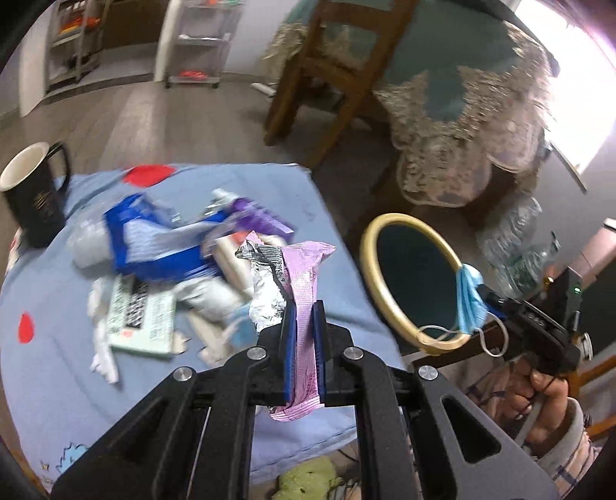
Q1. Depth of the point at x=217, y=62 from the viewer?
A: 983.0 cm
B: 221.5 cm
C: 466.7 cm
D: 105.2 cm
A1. D

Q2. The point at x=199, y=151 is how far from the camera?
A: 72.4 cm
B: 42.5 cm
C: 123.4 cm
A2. A

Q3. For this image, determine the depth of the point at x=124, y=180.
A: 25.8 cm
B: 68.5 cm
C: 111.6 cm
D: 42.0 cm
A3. A

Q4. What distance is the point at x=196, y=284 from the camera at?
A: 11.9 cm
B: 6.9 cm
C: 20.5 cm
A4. C

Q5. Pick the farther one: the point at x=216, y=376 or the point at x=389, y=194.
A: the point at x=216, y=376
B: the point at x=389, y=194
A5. B

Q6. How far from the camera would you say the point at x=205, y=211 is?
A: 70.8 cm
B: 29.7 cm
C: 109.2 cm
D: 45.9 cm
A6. B

